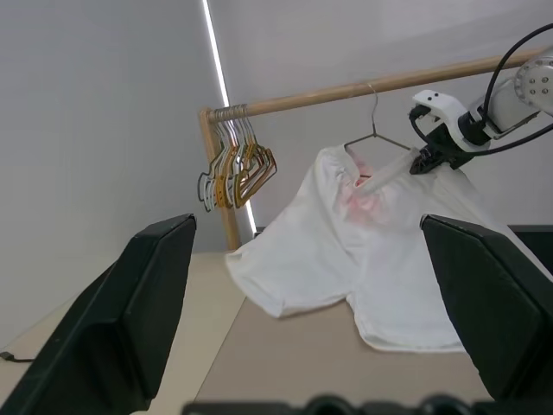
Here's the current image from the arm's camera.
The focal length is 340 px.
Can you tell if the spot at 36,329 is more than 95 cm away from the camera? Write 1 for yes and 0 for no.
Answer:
0
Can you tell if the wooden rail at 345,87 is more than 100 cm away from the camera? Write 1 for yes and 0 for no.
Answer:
0
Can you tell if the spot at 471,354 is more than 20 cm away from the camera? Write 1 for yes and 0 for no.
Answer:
0
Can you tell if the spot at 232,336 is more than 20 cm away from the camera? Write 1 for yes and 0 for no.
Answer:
1
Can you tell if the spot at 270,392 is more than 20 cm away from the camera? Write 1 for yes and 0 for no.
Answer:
1
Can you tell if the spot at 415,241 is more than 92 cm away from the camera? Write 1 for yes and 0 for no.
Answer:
0
